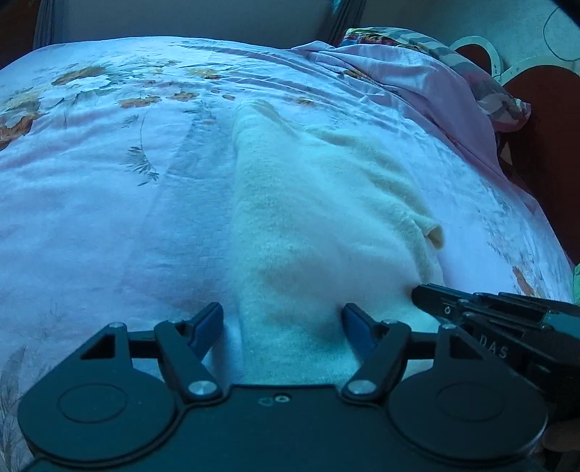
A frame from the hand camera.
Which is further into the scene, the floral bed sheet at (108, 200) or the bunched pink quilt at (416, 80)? The bunched pink quilt is further.
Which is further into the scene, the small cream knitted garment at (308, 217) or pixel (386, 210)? Pixel (386, 210) is further.
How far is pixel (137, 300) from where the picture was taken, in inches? Somewhere near 5.1 in.
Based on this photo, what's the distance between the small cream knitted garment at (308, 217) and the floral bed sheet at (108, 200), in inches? Somewhere around 5.7 in.
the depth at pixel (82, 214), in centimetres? The depth is 15.3 cm.
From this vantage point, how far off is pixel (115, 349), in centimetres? Close to 7.2 cm.
